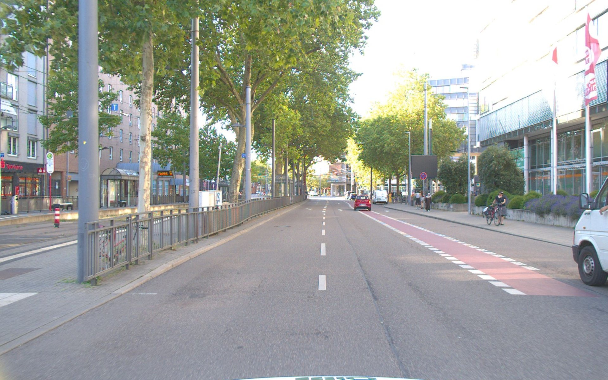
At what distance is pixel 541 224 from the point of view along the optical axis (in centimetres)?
2343

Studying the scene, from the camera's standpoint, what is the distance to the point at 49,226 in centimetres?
2374

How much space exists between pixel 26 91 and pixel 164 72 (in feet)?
146

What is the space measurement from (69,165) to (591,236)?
60.8 metres

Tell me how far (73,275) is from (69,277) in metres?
0.15

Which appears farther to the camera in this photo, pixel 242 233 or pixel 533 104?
pixel 533 104

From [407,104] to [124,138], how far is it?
43.2 meters

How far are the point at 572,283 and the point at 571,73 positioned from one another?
33.8 m

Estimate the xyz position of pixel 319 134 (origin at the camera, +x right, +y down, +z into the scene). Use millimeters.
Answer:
(1168, -5553, 56782)

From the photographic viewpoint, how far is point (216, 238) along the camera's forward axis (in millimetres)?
15983

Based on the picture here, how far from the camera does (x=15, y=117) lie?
152 ft

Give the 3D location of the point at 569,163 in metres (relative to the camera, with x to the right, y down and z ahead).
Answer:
(21.14, -1.79, 41.54)

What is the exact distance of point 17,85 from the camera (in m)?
49.8

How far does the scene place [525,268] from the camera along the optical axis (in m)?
10.7

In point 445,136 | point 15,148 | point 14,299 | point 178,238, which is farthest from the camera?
point 445,136

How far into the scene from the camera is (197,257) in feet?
37.9

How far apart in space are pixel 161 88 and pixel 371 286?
3152 cm

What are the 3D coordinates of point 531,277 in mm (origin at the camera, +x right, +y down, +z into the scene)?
(4129, 1602, 9470)

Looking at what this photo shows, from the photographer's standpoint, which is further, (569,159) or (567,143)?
(567,143)

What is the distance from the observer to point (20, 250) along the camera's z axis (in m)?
12.8

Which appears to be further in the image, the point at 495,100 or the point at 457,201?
the point at 495,100

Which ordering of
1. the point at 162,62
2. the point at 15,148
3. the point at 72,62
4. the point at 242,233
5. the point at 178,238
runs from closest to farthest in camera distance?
the point at 72,62
the point at 162,62
the point at 178,238
the point at 242,233
the point at 15,148

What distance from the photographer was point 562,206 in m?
22.5
